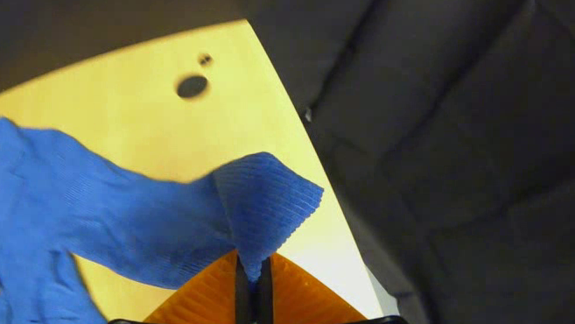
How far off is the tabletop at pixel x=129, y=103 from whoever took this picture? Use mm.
Approximately 359 mm
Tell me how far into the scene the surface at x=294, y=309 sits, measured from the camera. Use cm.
Approximately 9.1 cm
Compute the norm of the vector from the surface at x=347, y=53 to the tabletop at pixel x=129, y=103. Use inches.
Approximately 21.5 in
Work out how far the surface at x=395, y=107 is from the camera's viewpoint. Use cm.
Approximately 67.1 cm
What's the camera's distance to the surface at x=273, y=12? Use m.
Approximately 0.445 m
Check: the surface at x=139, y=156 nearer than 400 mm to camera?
Yes
